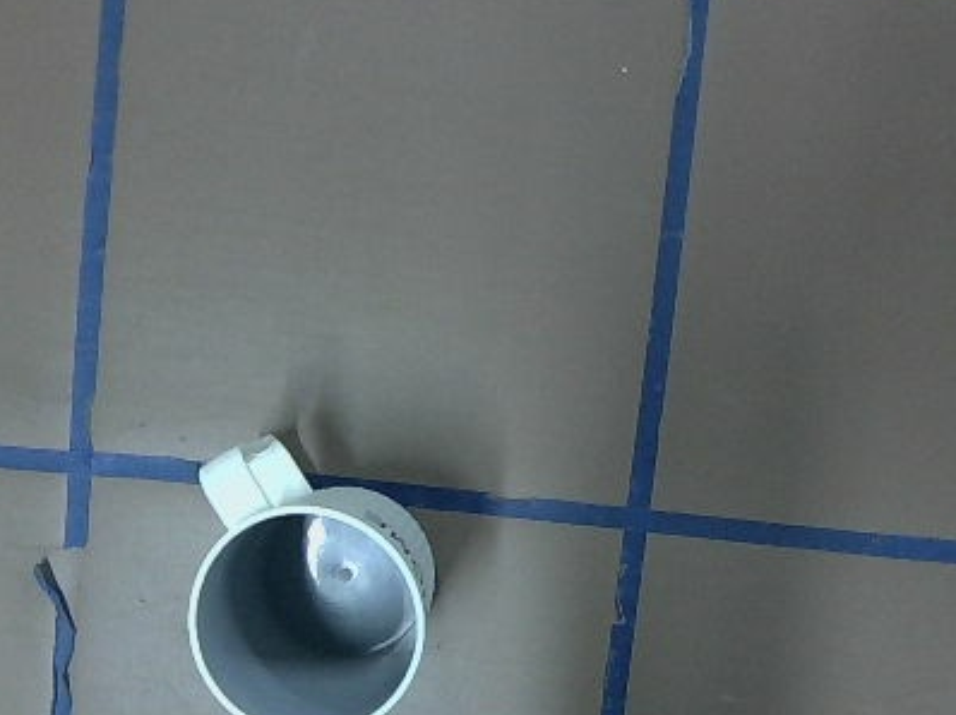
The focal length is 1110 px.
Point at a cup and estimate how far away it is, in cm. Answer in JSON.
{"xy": [315, 586], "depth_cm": 47.9}
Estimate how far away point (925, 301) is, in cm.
46.6
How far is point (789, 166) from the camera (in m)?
0.462
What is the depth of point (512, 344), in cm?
47.1
